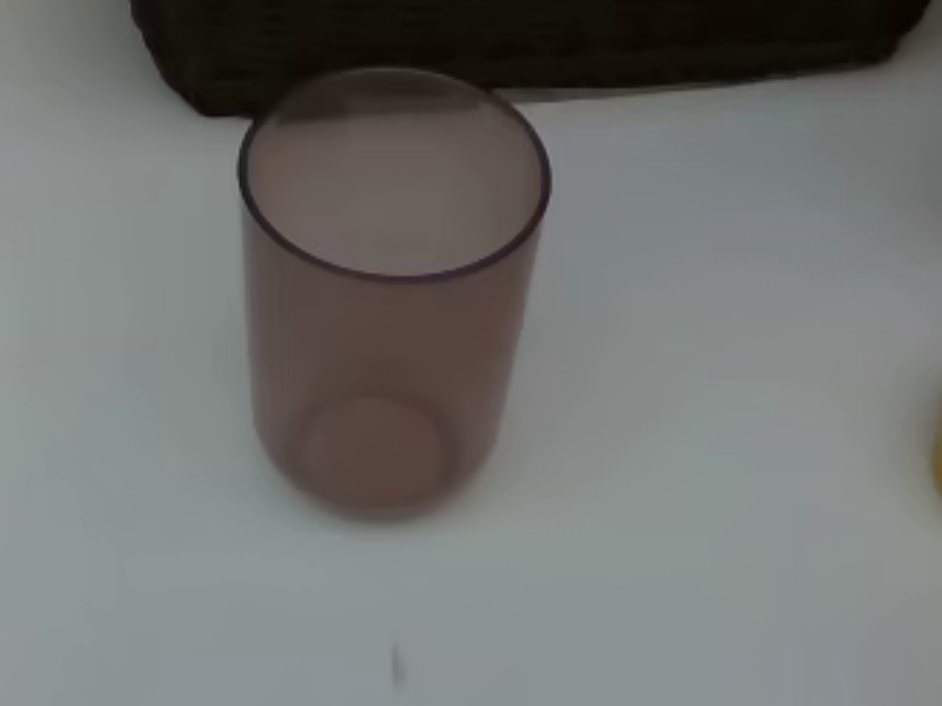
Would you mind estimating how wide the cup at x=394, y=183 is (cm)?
6.1 cm

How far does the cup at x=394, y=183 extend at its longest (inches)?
4.2 in

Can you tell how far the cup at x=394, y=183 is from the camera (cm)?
39.8 cm

